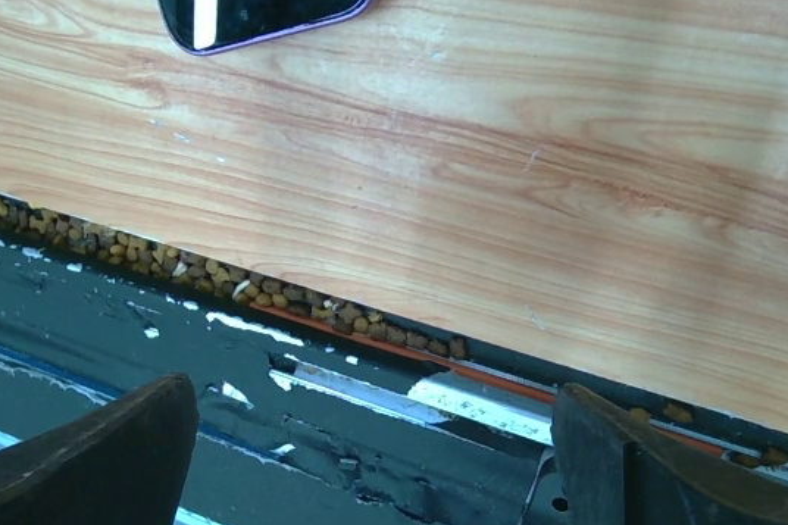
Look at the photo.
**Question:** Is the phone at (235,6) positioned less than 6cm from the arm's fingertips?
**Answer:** No.

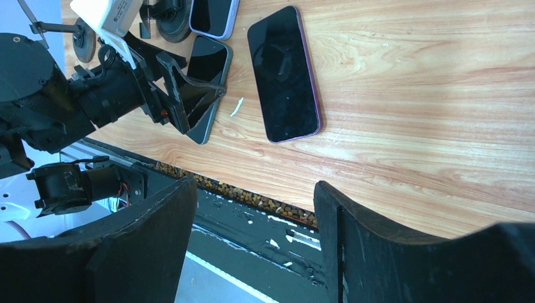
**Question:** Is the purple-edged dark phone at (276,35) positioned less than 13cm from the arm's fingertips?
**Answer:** No.

